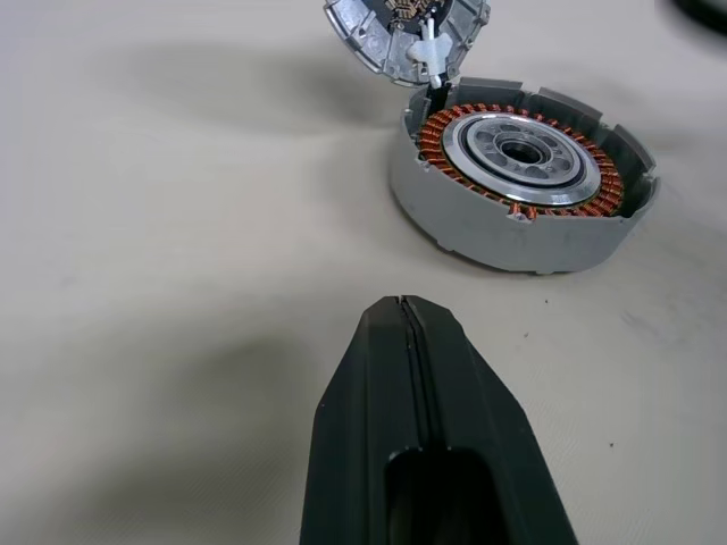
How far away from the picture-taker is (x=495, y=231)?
13.8 centimetres

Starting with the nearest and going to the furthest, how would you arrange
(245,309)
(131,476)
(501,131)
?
1. (131,476)
2. (245,309)
3. (501,131)

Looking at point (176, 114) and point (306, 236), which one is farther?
point (176, 114)

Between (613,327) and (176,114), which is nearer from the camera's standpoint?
(613,327)

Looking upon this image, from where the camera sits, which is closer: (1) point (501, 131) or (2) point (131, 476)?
(2) point (131, 476)

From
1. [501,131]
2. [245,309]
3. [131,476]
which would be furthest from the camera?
[501,131]

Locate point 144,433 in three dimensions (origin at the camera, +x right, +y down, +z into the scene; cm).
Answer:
(-5.1, 3.7, 10.3)

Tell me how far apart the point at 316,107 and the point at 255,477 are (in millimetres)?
163

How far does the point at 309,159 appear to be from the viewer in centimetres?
18.2

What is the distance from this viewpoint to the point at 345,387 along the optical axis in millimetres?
70

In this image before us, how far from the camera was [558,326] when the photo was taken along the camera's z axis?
14.1 cm

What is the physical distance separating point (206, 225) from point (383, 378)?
0.105m

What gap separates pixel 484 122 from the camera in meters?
0.175

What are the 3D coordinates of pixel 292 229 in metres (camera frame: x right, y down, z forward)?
(-0.025, -0.015, 0.154)

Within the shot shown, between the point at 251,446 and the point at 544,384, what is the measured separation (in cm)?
8.1

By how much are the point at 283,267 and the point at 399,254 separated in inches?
1.55

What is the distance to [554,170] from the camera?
0.516 feet

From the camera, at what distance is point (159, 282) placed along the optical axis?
13.3 centimetres

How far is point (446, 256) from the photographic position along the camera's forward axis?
0.512ft

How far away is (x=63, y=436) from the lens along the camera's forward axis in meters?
0.101

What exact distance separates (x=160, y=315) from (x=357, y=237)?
6.7 cm

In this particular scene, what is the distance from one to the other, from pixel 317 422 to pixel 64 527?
2.58 inches

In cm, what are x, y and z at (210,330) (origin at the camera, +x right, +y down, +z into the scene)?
(-4.2, 1.6, 12.3)
